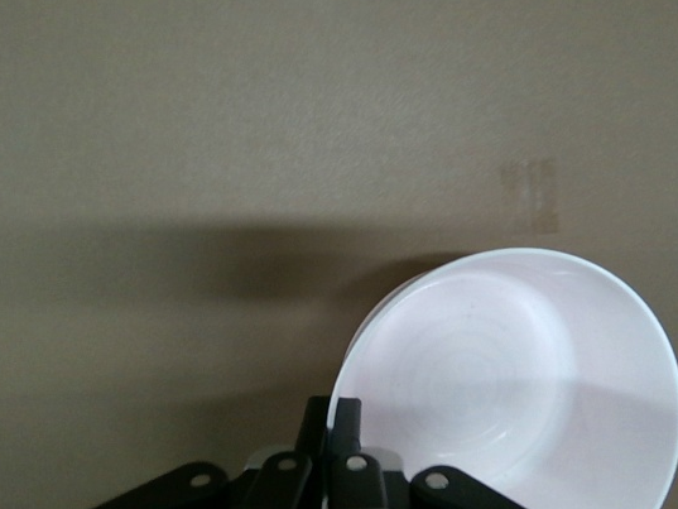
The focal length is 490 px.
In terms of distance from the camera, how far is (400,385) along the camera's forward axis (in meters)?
0.181

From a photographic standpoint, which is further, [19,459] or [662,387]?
[19,459]

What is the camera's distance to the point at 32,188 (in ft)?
0.576

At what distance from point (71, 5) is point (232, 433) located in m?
0.162

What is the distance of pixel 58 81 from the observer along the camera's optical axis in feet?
0.561

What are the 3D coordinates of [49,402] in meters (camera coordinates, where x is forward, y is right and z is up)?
(0.185, -0.106, -0.054)

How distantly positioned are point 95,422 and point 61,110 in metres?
0.113

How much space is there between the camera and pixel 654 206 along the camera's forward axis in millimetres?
187

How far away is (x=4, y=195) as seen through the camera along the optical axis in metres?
0.175

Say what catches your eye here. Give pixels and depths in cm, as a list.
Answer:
- bowl (524, 394): 18.4 cm

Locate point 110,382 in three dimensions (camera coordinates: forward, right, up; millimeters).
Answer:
(185, -84, -47)

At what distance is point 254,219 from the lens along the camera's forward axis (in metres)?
0.180

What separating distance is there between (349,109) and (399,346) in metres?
0.088

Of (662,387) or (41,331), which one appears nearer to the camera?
(662,387)

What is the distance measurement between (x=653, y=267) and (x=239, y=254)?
0.537 feet

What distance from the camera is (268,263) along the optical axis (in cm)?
18.3

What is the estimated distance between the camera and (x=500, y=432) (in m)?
0.186
